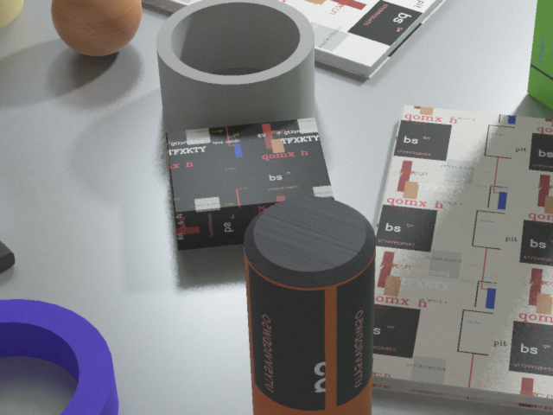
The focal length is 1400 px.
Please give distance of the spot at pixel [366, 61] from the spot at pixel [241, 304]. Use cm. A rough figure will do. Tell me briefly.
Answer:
Around 21 centimetres.
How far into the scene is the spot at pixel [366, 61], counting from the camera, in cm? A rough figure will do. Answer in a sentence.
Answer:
It's roughly 86 centimetres from the lens.
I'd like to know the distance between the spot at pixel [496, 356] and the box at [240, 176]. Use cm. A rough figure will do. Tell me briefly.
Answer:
Straight line: 17 centimetres.
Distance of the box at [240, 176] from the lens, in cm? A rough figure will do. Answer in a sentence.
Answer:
The depth is 76 centimetres.
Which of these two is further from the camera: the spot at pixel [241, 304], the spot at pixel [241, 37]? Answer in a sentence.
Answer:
I'd go with the spot at pixel [241, 37].
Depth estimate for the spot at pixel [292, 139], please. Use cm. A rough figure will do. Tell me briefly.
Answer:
Estimated at 78 centimetres.
